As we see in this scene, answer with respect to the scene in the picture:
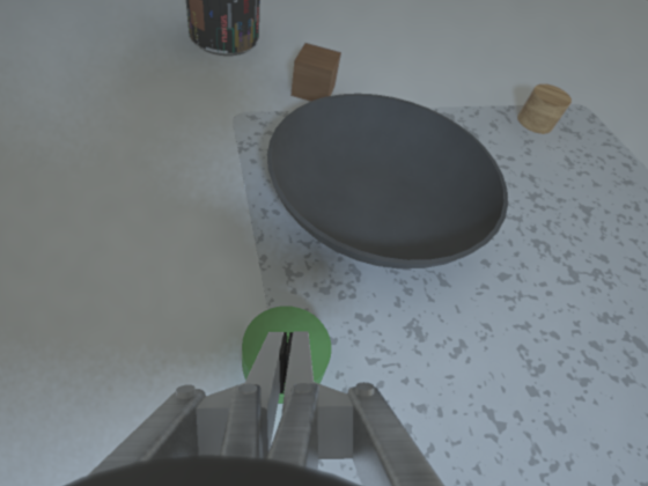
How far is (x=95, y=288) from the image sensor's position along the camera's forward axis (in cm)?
23.6

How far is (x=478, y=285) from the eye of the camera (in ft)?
0.912

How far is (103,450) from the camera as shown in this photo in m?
0.188

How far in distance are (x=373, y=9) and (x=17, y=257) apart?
1.480ft

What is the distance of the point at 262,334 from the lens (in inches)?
8.31

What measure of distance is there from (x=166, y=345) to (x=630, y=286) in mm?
303

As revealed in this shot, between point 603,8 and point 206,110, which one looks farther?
point 603,8

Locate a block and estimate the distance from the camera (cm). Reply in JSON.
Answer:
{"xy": [315, 72], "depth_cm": 35.4}

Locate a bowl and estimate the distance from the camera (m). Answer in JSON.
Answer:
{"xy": [387, 181], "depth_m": 0.320}

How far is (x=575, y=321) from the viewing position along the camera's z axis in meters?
0.272

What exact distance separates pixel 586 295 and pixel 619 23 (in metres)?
0.500

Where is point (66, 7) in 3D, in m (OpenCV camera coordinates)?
(-0.249, -0.227, 0.411)

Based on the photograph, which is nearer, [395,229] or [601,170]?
[395,229]

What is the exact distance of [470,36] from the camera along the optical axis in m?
0.501

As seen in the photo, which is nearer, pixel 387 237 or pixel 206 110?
pixel 387 237

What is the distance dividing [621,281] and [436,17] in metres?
0.374

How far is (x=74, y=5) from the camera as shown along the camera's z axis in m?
0.416

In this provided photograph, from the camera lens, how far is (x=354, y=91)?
395mm

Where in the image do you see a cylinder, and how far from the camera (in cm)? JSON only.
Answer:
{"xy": [287, 323], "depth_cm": 21.7}

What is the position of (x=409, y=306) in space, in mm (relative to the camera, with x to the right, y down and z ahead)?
(52, 38, 260)
